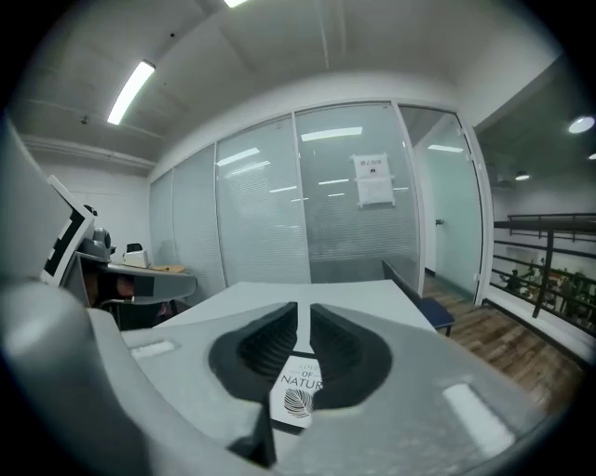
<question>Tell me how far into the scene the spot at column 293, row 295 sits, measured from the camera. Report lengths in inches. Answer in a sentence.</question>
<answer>In camera coordinates, the spot at column 293, row 295 has a depth of 28.0 inches.</answer>
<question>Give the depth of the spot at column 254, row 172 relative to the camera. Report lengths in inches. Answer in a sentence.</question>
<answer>The estimated depth of the spot at column 254, row 172 from the camera is 59.5 inches.</answer>
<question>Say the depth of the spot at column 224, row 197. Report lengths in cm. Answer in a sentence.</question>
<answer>The distance between the lens and the spot at column 224, row 197 is 163.9 centimeters.</answer>
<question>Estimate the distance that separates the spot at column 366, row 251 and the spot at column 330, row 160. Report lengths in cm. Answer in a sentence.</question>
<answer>As the crow flies, the spot at column 366, row 251 to the spot at column 330, row 160 is 97.0 centimeters.</answer>
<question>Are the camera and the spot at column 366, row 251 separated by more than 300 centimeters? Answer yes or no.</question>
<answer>No</answer>
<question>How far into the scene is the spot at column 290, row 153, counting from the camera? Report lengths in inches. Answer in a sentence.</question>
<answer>The distance from the camera to the spot at column 290, row 153 is 54.9 inches.</answer>
